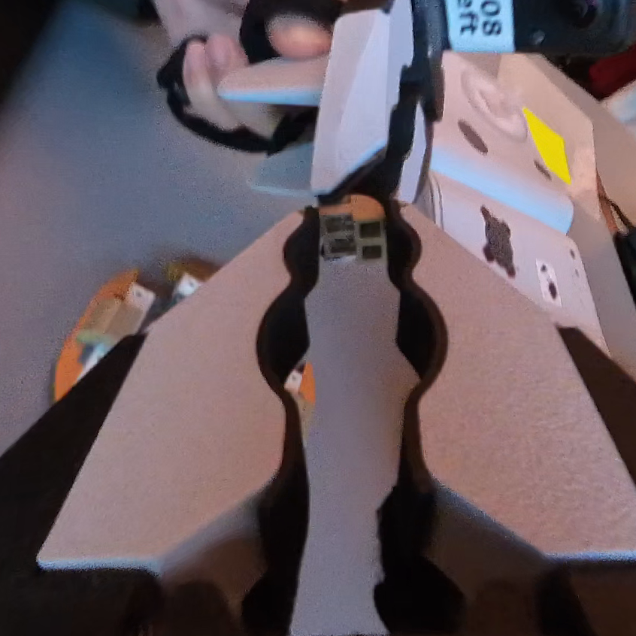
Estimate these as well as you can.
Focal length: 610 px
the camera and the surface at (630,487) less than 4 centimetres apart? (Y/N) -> N
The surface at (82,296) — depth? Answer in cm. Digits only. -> 24.0
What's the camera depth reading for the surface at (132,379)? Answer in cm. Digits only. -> 9.0
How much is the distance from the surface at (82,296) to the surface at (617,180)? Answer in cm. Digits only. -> 63.6
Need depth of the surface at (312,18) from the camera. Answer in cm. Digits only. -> 19.1
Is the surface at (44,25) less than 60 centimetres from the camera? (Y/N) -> Y
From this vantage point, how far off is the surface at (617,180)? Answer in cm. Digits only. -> 67.0
